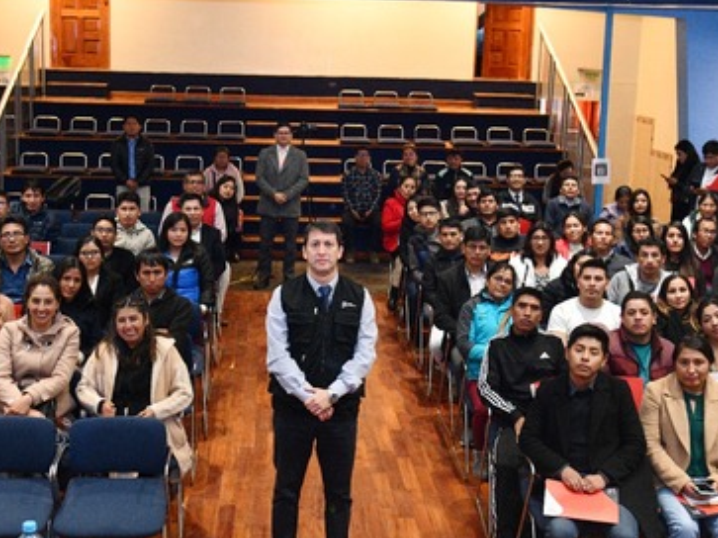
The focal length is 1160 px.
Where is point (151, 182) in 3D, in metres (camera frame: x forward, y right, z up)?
(14.57, -2.62, 1.09)

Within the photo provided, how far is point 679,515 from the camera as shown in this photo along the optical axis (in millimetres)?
5807

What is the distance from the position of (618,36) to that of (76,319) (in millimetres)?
11954

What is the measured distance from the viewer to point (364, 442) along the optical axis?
824cm

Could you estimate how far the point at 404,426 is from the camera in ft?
28.2

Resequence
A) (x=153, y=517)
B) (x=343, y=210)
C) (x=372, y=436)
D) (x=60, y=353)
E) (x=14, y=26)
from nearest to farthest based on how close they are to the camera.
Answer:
(x=153, y=517) < (x=60, y=353) < (x=372, y=436) < (x=343, y=210) < (x=14, y=26)

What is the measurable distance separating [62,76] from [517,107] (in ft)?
21.8

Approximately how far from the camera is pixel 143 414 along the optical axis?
6.19 metres

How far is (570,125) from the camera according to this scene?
600 inches

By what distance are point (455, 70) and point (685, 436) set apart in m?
12.5

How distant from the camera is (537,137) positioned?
15.9 metres

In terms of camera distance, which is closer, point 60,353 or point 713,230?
point 60,353

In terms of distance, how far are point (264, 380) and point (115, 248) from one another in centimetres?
178

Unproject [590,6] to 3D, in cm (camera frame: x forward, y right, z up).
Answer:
(1223, 242, 274)

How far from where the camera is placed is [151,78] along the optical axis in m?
17.3

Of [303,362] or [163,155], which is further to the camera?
[163,155]

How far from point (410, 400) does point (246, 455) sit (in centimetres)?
176

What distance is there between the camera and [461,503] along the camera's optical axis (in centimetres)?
723

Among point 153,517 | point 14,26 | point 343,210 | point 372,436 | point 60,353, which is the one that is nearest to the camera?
point 153,517

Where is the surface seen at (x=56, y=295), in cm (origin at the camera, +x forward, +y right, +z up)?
(659, -173, -15)

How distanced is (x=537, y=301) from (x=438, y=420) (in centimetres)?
233

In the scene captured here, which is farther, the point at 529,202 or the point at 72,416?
the point at 529,202

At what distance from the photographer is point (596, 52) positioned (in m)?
17.6
